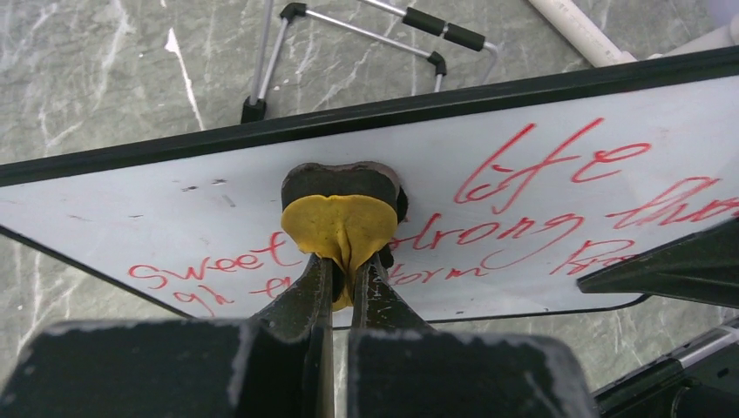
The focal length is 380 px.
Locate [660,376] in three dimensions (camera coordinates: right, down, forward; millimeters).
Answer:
(295, 167, 376)

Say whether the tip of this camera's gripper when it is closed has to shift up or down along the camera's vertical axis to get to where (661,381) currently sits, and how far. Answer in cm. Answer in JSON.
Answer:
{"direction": "down", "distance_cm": 15.5}

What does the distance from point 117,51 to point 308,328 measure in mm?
337

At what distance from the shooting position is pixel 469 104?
0.343 feet

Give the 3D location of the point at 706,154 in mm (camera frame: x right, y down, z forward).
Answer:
(109, -18, 120)

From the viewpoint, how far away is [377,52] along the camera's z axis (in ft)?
1.158

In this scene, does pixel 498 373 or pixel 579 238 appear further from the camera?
pixel 579 238

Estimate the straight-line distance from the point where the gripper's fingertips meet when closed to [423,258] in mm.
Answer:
46

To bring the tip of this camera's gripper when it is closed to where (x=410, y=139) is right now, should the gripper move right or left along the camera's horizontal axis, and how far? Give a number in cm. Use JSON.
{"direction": "right", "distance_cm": 1.9}

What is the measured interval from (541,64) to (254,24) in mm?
289

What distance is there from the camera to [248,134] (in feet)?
0.371

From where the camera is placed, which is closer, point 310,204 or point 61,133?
point 310,204

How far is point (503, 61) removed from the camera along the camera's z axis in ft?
1.256

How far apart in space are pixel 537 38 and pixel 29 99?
18.21 inches

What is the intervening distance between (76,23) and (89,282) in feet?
0.676

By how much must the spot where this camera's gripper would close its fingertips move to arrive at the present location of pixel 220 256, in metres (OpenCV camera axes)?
(-0.062, 0.003, 0.023)

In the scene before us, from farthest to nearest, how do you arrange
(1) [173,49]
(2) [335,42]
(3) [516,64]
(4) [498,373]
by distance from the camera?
(3) [516,64] → (2) [335,42] → (1) [173,49] → (4) [498,373]

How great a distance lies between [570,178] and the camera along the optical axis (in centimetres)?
13.0

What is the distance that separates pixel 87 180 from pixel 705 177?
0.694ft

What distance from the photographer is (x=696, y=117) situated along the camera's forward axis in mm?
108

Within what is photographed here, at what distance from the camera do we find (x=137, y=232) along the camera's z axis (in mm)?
153

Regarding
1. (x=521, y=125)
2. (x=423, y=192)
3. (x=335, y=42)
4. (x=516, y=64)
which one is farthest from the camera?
(x=516, y=64)

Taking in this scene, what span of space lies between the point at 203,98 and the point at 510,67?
297 millimetres

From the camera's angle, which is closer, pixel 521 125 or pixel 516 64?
pixel 521 125

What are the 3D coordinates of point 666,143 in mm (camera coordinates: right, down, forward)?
(93, -21, 116)

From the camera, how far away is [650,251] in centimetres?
17.5

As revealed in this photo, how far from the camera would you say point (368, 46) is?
351 millimetres
